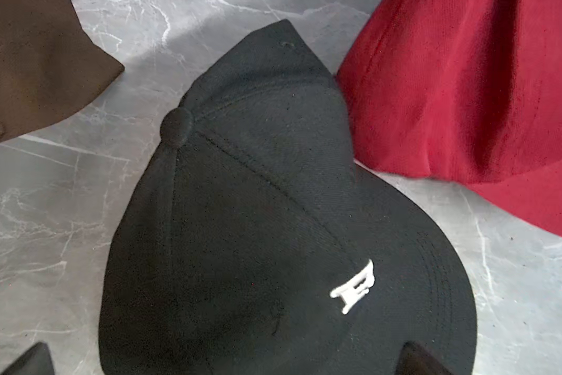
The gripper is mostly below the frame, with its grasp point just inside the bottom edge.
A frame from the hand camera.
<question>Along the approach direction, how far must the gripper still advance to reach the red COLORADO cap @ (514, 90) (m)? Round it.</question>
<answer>0.09 m</answer>
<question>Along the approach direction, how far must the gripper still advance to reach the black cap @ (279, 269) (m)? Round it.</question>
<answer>0.04 m</answer>
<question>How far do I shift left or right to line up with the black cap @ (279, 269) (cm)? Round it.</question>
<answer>Right: 2 cm</answer>
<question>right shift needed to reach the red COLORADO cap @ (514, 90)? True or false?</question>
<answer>True</answer>
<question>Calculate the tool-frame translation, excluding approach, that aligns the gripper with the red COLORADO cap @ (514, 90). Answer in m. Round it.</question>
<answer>Right: 0.13 m / up: 0.04 m</answer>
